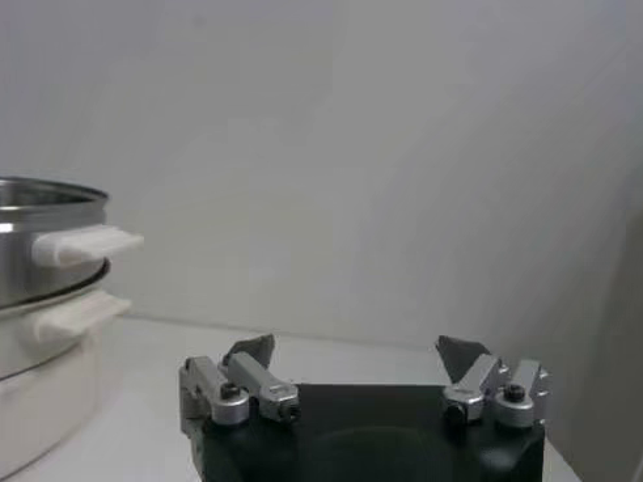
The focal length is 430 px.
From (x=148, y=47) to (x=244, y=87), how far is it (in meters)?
0.152

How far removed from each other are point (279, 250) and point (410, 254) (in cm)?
20.4

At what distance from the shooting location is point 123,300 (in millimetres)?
402

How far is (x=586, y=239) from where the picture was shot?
63.9cm

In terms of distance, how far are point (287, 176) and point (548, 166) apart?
0.390 meters

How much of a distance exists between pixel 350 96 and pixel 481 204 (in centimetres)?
25.5

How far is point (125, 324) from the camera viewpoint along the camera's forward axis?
673 millimetres

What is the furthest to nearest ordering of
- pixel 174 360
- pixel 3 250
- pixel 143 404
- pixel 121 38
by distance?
pixel 121 38
pixel 174 360
pixel 143 404
pixel 3 250

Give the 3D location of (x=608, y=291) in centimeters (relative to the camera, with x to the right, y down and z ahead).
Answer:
(45.2, 7.9, 65.2)

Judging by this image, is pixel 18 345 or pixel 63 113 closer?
pixel 18 345

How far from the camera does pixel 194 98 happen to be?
2.122 ft

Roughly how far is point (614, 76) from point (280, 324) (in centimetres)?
61.7

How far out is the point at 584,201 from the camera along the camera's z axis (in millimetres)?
628

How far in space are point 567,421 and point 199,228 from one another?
68.4 centimetres

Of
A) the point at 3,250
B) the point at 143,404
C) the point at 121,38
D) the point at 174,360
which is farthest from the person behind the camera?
the point at 121,38

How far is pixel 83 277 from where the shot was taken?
1.227 feet

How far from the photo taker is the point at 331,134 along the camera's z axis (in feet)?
2.095

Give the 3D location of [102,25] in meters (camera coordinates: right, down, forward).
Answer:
(-0.321, -0.317, 0.640)

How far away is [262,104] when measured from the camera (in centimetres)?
64.0

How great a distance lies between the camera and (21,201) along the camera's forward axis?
501 mm

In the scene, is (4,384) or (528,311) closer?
(4,384)

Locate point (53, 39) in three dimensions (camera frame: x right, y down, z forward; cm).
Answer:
(-39.9, -29.9, 65.0)
